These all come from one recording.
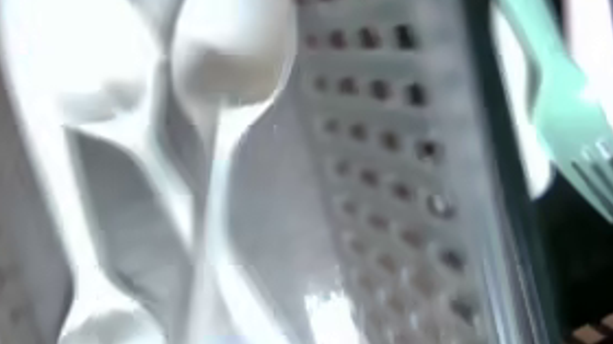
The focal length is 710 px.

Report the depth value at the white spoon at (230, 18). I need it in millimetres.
Approx. 214 millimetres
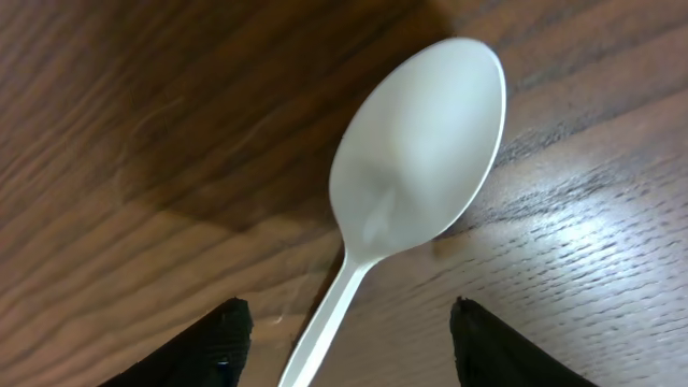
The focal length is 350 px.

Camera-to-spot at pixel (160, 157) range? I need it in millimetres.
Approx. 112 millimetres
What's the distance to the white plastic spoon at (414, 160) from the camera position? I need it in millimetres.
Approx. 91 millimetres
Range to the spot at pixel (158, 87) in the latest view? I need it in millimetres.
Approx. 102 millimetres
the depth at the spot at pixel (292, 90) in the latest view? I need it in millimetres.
Approx. 97 millimetres
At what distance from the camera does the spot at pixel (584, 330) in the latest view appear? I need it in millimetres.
Approx. 116 millimetres
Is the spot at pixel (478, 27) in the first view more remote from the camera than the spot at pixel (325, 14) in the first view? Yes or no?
No
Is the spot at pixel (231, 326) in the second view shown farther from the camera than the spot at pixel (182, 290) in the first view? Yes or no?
No
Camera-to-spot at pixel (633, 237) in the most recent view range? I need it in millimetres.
Approx. 100 millimetres
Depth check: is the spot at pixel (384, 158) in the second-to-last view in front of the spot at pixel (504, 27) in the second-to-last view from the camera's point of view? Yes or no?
Yes
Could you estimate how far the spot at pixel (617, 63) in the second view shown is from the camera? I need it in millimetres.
Approx. 84 millimetres
